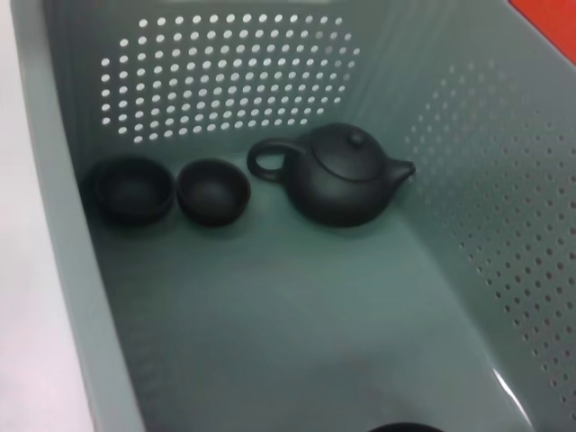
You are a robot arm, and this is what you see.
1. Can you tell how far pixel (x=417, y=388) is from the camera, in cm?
Pixel (x=417, y=388) sits about 33.3 centimeters away.
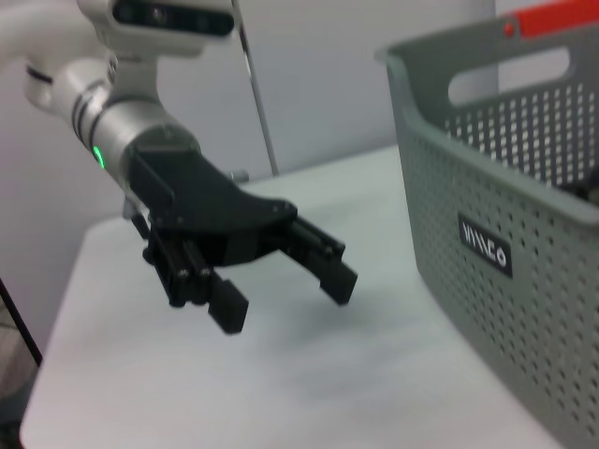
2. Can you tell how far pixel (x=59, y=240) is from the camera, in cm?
Pixel (x=59, y=240) sits about 75.0 centimeters away.
